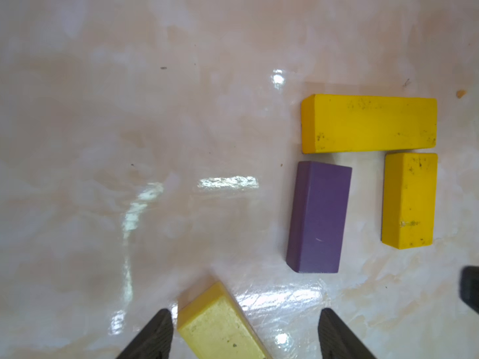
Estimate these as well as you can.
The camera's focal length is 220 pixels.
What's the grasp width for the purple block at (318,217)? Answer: 31 millimetres
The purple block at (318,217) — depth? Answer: 126 millimetres
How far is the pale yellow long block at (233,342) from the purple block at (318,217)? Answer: 79 millimetres
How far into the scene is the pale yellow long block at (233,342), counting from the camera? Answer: 119 millimetres
